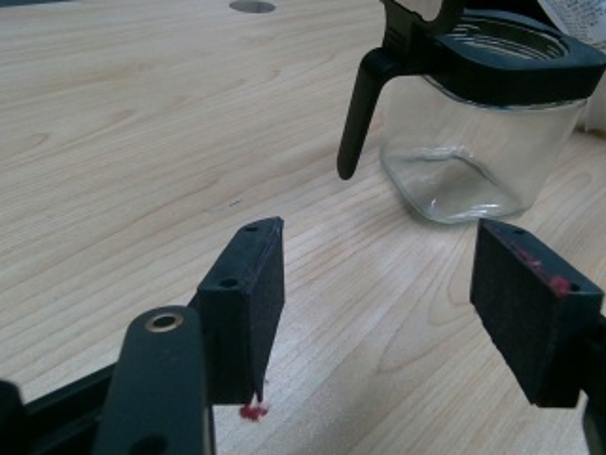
### Depth estimate for the jar seen at (x=472, y=143), please. Tell me briefly.
That's 18.4 centimeters.

### Depth estimate for the point at (x=171, y=281), please. Tell me briefly.
That's 16.9 centimeters.

### Depth estimate for the point at (x=59, y=215), please. Tell me briefly.
That's 19.5 centimeters.

### Depth estimate for the point at (x=529, y=270), please. Tell me briefly.
That's 7.3 centimeters.

### Depth estimate for the point at (x=372, y=294), please. Tell me briefly.
That's 16.7 centimeters.

### Depth estimate for the point at (x=63, y=72), please. Tell me briefly.
That's 30.2 centimeters.

### Quick check: how far is the point at (x=372, y=294) from the jar seen at (x=472, y=143)? Tell me briefly.
8.5 centimeters or so.

